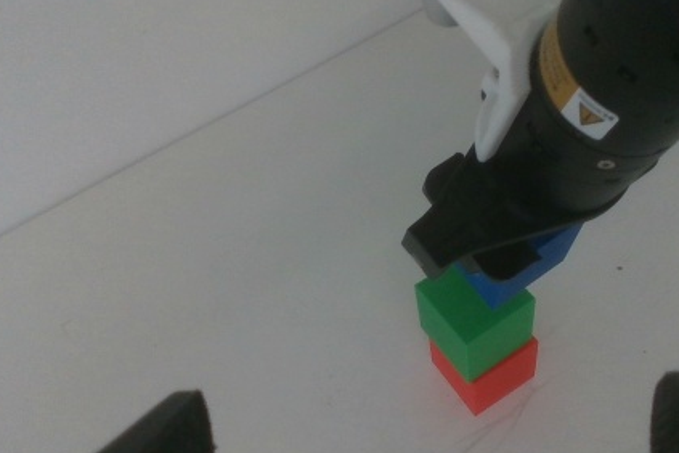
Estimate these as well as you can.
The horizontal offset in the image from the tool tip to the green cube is 3 cm to the right.
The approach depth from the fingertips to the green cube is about 25 cm.
